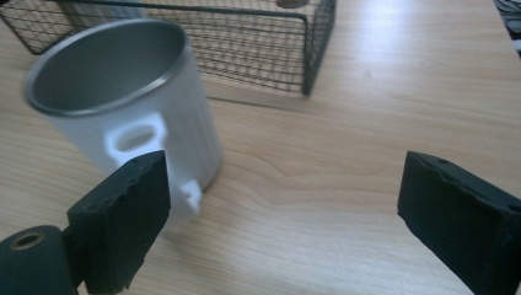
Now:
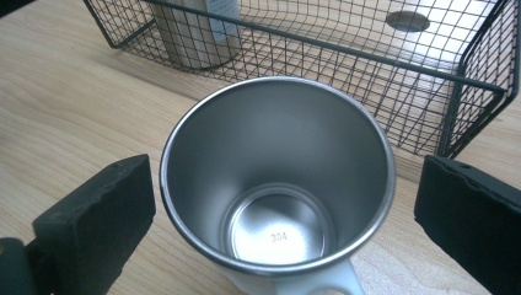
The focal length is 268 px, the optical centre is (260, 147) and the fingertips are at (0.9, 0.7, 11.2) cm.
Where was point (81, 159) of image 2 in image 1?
[5, 144]
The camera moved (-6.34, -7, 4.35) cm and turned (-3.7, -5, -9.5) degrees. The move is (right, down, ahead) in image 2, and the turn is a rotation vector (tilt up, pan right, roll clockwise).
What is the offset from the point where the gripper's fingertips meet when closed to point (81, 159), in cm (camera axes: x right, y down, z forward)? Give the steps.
In image 1: (5, 144)
Lens distortion: small
With the camera's turn undone = (5, 144) rotated by (3.7, 5, 9.5) degrees = (50, 90)
Disparity in y = 90 − 159 = -69 px
Pixels from centre = 90 − 147 = -57 px
Depth = (focal length × move down − pixels from centre × move ahead) / disparity = (268 × (-7) − (-57) × 4.35) / (-69) = (-1876 − (-247.95)) / (-69) = -1628.05 / (-69) = 23.6 cm
Right of the camera = (x − centre x) × depth / focal length = (81 − 260) × 23.6 / 268 = -15.8 cm
Down from the camera = (y − centre y) × depth / focal length = (159 − 147) × 23.6 / 268 = 1.1 cm
Offset = (right, down, depth) − fingertips = (-15.8, 1.1, 23.6) − (0.9, 0.7, 11.2) = (-16.7, 0.4, 12.4) cm
Between the fingers? no
